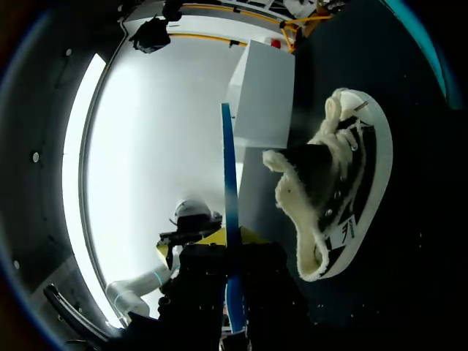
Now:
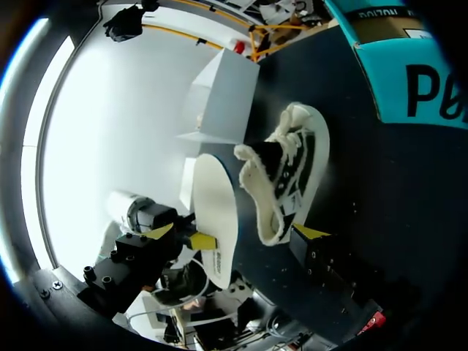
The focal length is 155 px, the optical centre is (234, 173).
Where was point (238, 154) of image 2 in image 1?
[269, 164]
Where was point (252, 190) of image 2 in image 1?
[292, 211]
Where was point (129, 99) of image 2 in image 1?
[171, 107]
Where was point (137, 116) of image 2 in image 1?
[181, 123]
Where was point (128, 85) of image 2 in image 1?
[167, 94]
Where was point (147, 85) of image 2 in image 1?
[187, 93]
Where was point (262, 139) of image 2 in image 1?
[305, 140]
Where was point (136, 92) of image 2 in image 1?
[177, 100]
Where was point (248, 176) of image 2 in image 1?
[288, 192]
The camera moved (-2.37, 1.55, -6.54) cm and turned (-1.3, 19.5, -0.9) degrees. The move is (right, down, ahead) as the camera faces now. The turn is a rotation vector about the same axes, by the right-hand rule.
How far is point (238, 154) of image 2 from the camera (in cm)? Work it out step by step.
Same point in image 1: (269, 164)
Lens distortion: small
Corrected for the turn = (269, 164) rotated by (1.3, -19.5, 0.9) degrees = (216, 161)
Disparity in x = 216 - 238 = -22 px
Pixels from centre = 216 - 234 = -18 px
Depth = (focal length * move right - pixels from centre * move ahead) / disparity = (155 * (-2.37) - (-18) * (-6.54)) / (-22) = (-367.35 - 117.72) / (-22) = -485.07 / (-22) = 22.0 cm
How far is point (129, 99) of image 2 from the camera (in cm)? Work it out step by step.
Same point in image 1: (171, 107)
Lens distortion: too large to triangulate
Depth by eye ~ 117.5 cm
